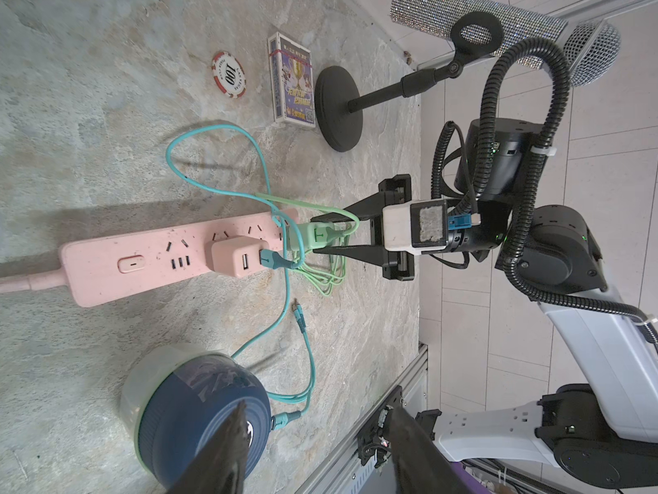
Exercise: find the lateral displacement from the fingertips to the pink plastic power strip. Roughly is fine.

15cm to the left

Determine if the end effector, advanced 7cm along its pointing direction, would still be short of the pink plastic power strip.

yep

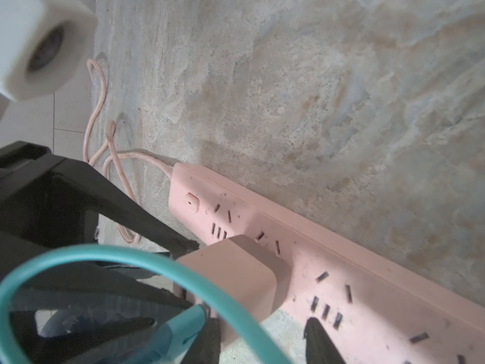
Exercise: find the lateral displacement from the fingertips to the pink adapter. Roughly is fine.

6cm to the right

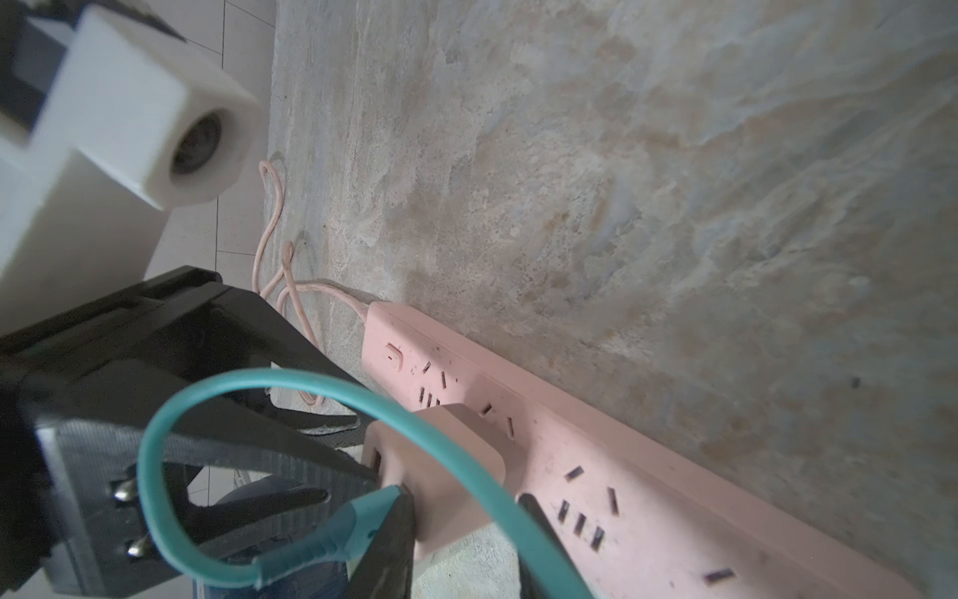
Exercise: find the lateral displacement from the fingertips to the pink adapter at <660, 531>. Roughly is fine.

6cm to the right

